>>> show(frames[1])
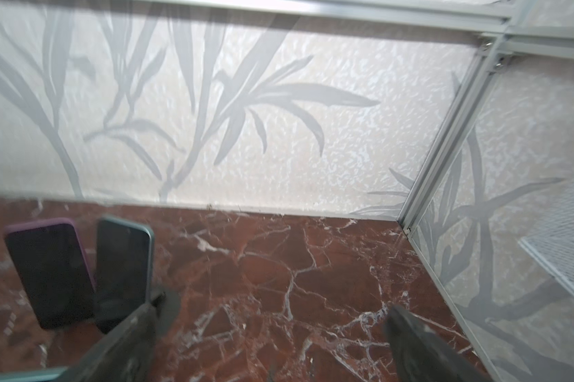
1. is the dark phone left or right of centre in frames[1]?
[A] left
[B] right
[A] left
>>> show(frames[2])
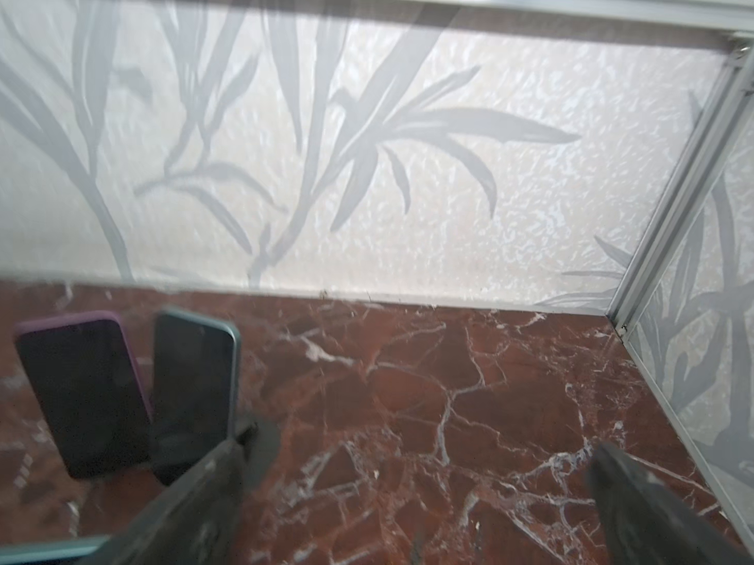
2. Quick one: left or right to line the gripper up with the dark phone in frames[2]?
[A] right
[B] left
[B] left
